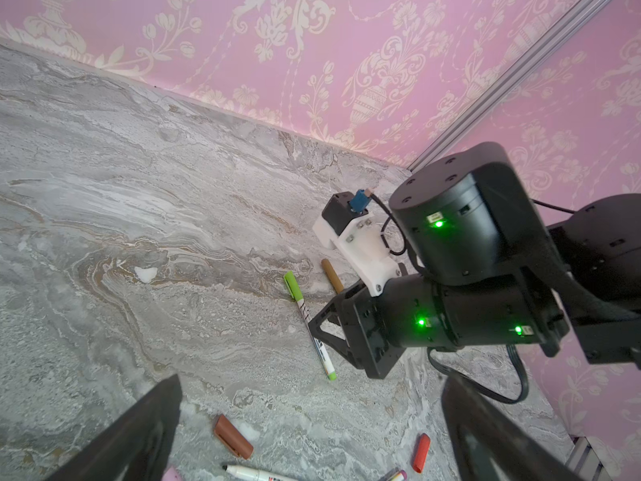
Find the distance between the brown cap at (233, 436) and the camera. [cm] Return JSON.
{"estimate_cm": 24.4}
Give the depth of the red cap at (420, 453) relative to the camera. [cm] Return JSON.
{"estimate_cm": 34.5}
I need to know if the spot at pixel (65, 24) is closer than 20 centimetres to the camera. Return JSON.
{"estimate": false}
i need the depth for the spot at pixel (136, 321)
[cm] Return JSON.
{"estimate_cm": 25.6}
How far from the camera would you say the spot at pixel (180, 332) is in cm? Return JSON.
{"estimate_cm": 27.3}
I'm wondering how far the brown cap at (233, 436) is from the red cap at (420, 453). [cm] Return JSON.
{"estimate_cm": 24.1}
